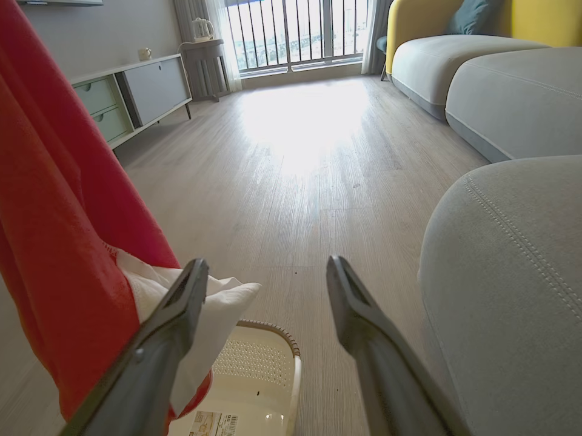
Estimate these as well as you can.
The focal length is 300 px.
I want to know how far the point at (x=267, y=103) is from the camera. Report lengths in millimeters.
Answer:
About 2689 mm
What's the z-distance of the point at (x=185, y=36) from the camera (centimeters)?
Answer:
About 300.0 cm
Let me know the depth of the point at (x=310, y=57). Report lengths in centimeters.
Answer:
About 341.7 cm
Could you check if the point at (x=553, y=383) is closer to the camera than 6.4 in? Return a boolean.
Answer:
False
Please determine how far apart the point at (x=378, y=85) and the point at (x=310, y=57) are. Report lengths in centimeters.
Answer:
About 113.4 cm
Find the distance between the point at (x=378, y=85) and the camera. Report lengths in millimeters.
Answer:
About 2676 mm
